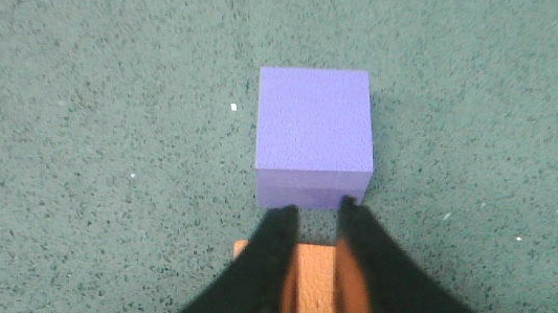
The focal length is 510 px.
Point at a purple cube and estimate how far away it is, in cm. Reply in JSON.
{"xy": [314, 160], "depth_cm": 26.0}
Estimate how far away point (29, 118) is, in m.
0.330
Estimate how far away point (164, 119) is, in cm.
33.4
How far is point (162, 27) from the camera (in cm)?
36.9
